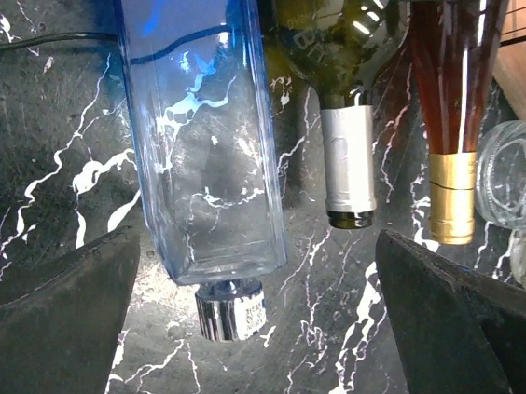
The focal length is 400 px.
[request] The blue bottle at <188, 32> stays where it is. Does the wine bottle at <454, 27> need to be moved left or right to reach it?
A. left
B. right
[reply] A. left
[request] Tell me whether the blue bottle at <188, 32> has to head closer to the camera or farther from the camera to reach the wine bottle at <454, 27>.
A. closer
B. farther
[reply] B. farther
